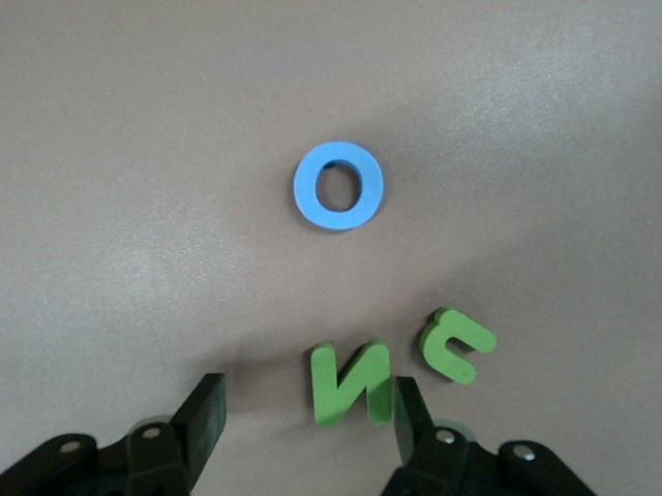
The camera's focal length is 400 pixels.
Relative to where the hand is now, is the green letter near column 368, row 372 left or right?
right

